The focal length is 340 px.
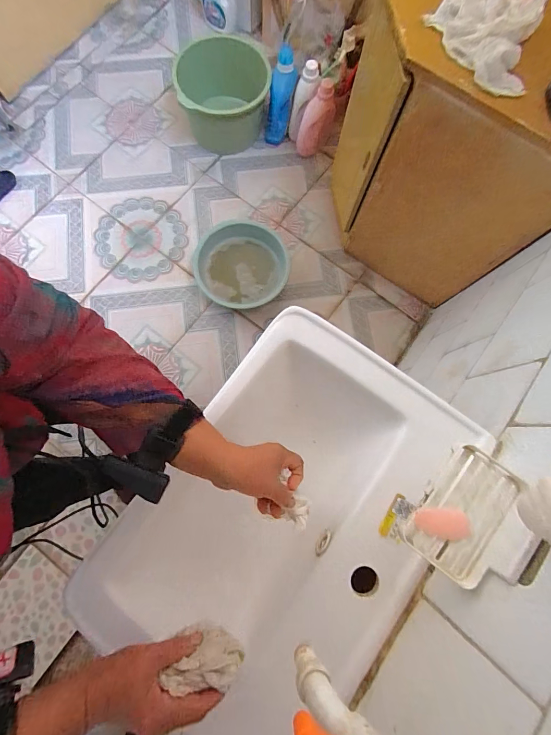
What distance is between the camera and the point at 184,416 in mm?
346

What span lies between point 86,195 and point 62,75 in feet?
2.129

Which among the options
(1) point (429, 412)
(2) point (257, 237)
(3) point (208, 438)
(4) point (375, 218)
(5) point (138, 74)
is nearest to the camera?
(3) point (208, 438)

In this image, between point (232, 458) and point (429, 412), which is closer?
point (232, 458)

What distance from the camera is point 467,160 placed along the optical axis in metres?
0.805

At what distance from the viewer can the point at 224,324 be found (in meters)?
1.309

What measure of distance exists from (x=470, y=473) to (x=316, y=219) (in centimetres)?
125.0

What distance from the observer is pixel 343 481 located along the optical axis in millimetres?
547

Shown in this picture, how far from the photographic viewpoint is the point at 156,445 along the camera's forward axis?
0.334 meters

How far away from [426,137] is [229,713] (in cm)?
111.6

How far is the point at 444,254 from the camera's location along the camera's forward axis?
1079mm

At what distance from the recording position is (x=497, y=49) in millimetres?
658

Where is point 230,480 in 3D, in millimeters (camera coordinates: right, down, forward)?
(-49, 121, 368)

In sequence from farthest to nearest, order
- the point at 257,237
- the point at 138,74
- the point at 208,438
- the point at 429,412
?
the point at 138,74
the point at 257,237
the point at 429,412
the point at 208,438

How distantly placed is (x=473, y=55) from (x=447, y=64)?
4.6 centimetres

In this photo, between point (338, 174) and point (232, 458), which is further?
point (338, 174)

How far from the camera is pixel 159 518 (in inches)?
19.74

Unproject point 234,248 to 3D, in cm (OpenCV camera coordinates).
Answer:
(-16.4, -46.6, 131.7)

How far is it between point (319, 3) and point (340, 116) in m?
0.472

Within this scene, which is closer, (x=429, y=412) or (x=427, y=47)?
(x=429, y=412)

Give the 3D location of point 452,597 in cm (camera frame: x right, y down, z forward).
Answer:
(18.8, 24.5, 37.7)

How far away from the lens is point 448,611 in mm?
372

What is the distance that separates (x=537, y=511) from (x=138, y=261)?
1388 mm
